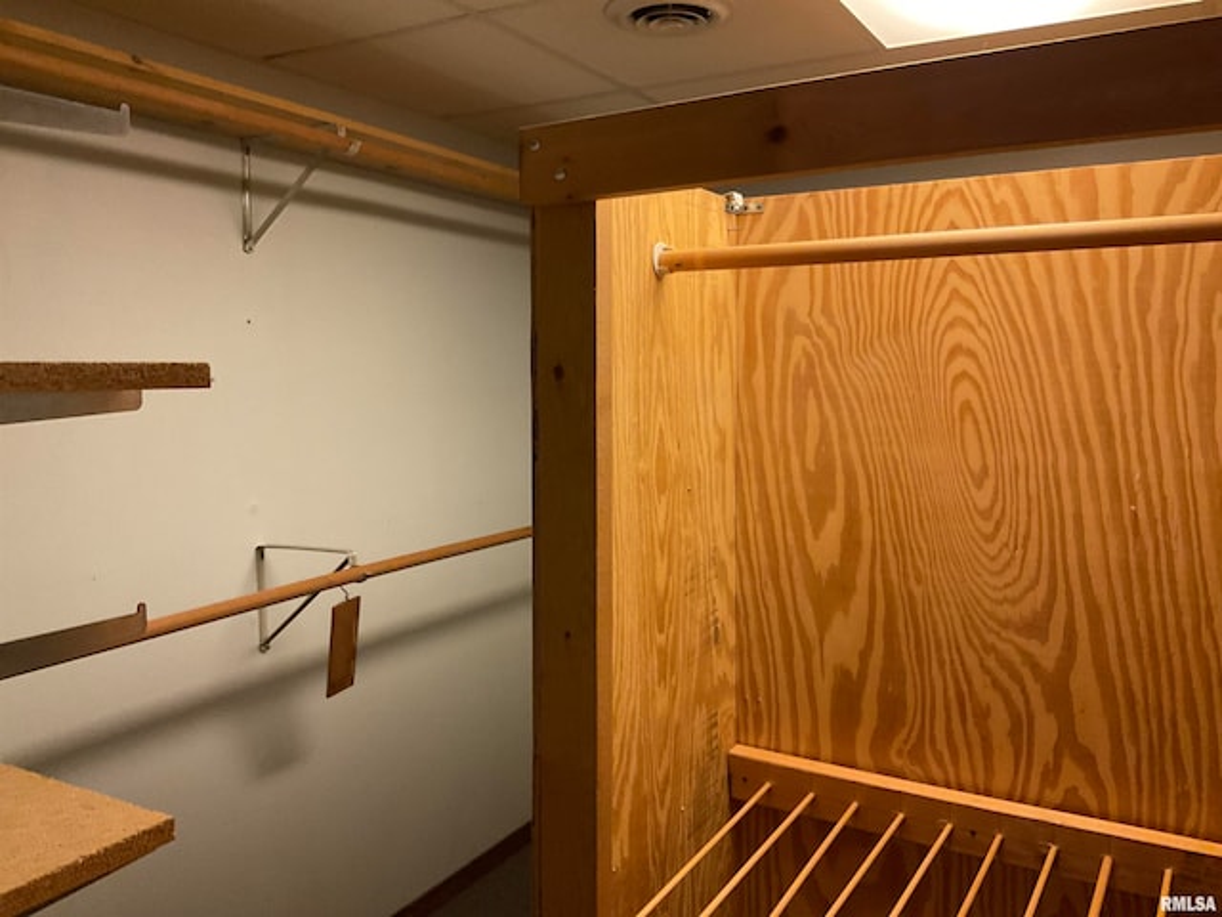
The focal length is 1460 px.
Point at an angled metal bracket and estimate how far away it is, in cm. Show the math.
Location: (285, 199)
Endpoints: (243, 224), (346, 128)
Size in the image = sqrt((346 - 243)**2 + (224 - 128)**2) = 141 px
Real size ~ 29.6 cm
Distance = focal length * real size / size in the image = 1460 * 29.6 / 141 = 306.5 cm
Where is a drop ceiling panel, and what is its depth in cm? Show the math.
Location: (451, 67)
Endpoints: (279, 60), (615, 86)
Size in the image = sqrt((615 - 279)**2 + (86 - 60)**2) = 337 px
Real size ~ 73.0 cm
Distance = focal length * real size / size in the image = 1460 * 73.0 / 337 = 316.3 cm
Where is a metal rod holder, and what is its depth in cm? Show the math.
Location: (306, 600)
Endpoints: (260, 652), (319, 549)
Size in the image = sqrt((319 - 260)**2 + (652 - 549)**2) = 119 px
Real size ~ 25.9 cm
Distance = focal length * real size / size in the image = 1460 * 25.9 / 119 = 317.8 cm
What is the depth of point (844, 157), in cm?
182.0
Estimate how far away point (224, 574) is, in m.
3.06
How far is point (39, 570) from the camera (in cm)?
272.3
